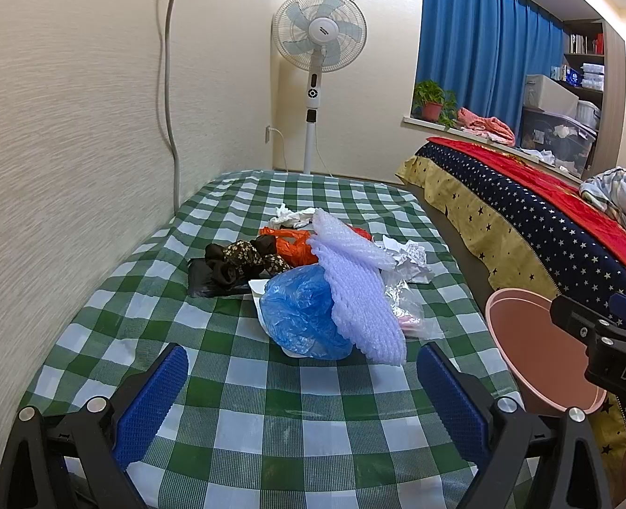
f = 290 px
What is the distance between the camera and the surface at (303, 505)?
Answer: I'd say 12.5 centimetres.
How far do you reckon the surface at (193, 390) is from the surface at (389, 505)?
Answer: Estimated: 16.2 centimetres.
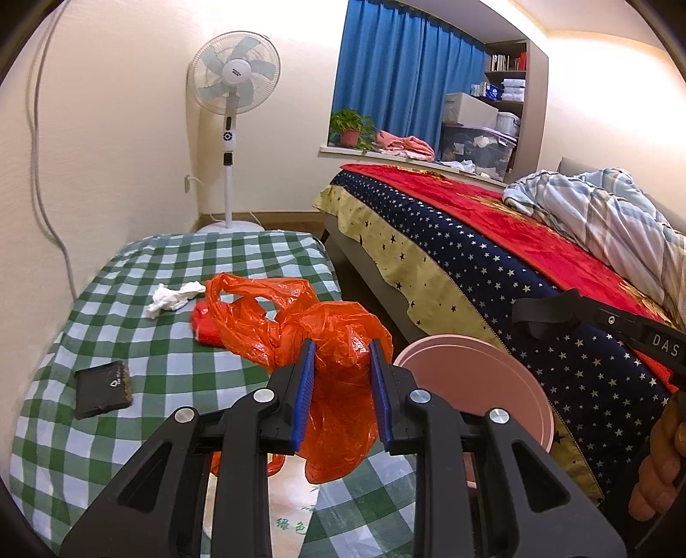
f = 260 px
What is the distance between the camera and the surface at (193, 126)?
Answer: I'd say 103.9 centimetres.
How far do you reckon the surface at (247, 62) is from the surface at (142, 131)?
Answer: Estimated: 62.7 centimetres.
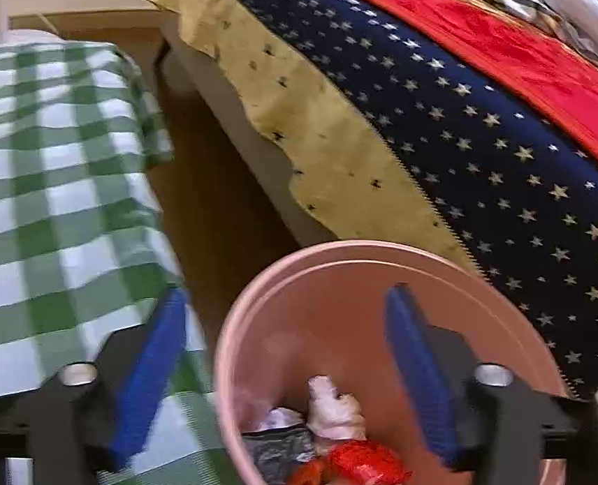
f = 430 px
What is the distance between the camera and the surface at (297, 272)?
Answer: I'd say 30.5 centimetres.
How far do you reckon the surface at (212, 280) is from the surface at (297, 272)?
Answer: Estimated: 44.5 centimetres.
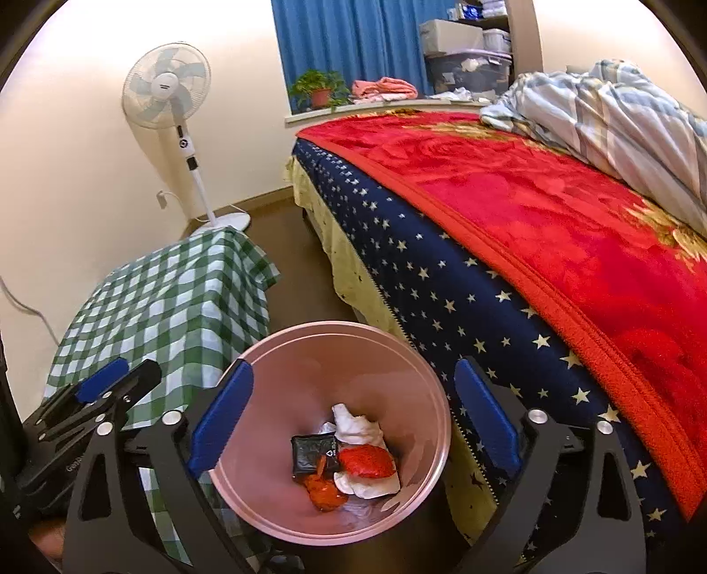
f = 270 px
What is the distance between the camera and the surface at (236, 333)?
Answer: I'd say 39.1 centimetres.
How far do you reckon the surface at (134, 233) is from the surface at (342, 423)?
Answer: Estimated: 103.5 centimetres.
